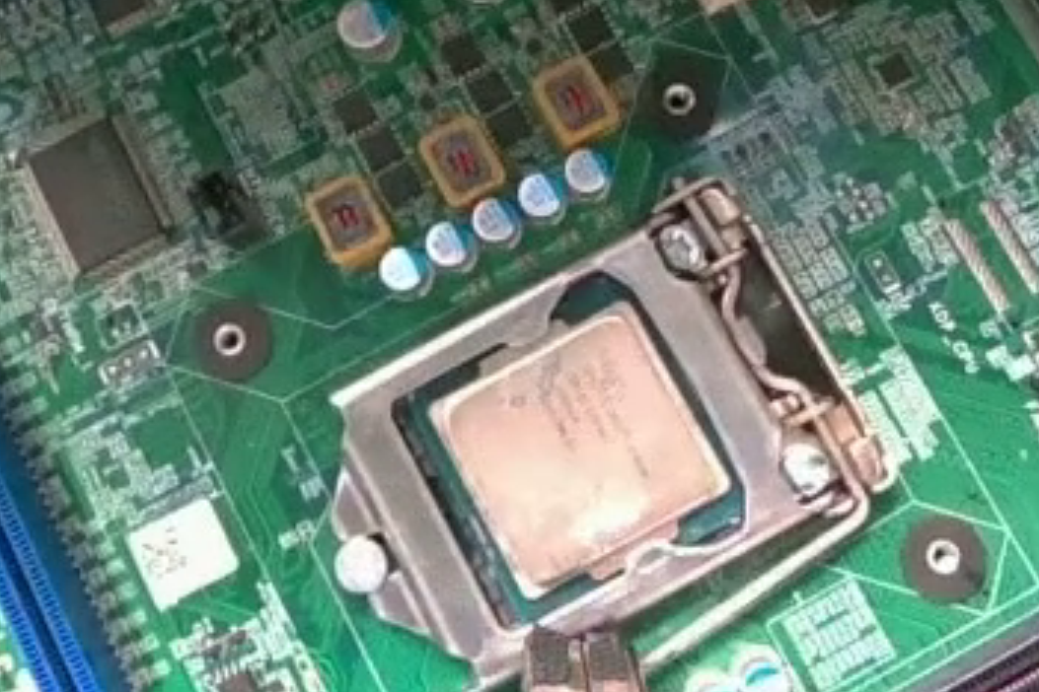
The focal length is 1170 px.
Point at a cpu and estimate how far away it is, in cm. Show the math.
Pixel: (584, 448)
Endpoints: (478, 507), (679, 393)
Apparent size = √((679 − 478)² + (507 − 393)²) = 231 px
Actual size ≈ 3.2 cm
Distance from the camera = focal length × actual size ÷ apparent size = 1170 × 3.2 ÷ 231 = 16.2 cm
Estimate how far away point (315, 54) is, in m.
0.176
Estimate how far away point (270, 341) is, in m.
0.170
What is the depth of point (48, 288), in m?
0.173
